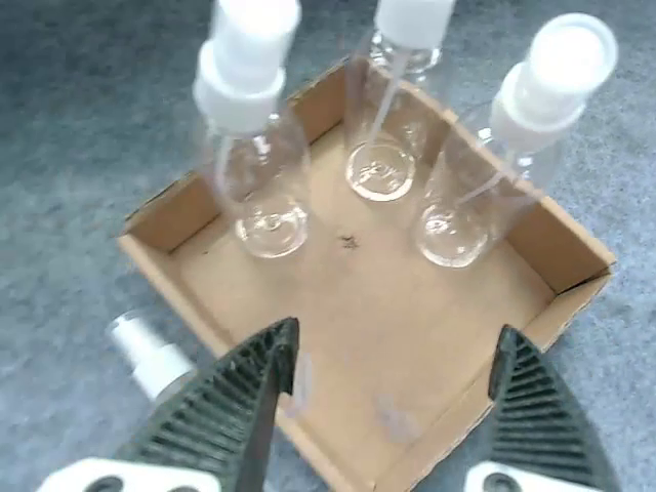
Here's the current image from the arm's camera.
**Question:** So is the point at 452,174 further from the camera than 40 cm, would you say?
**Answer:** nope

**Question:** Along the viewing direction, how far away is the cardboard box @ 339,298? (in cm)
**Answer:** 23.2 cm

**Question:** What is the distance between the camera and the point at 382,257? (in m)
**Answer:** 0.239 m

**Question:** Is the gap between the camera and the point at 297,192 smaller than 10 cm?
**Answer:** nope

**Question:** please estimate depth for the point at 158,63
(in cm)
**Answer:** 27.4 cm

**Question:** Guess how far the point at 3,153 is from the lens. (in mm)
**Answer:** 252 mm

